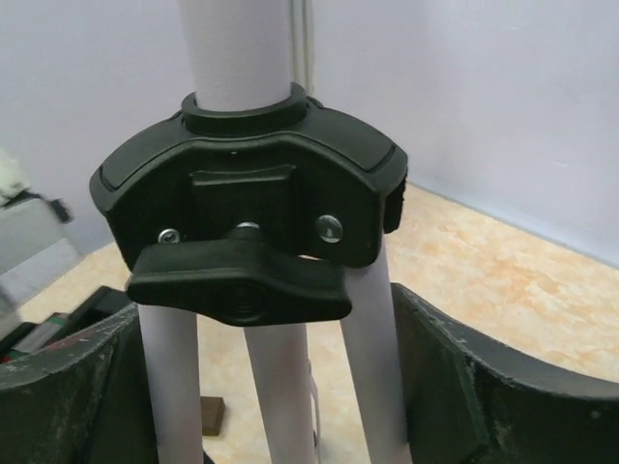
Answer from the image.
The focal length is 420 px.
The surface at [32, 58] is how far from the camera (meters)?
Answer: It's 0.479 m away.
The surface at [158, 217] is how far from the camera (meters)?
Answer: It's 0.087 m away.
The surface at [608, 30] is how far from the camera (meters)?
Answer: It's 0.446 m away.
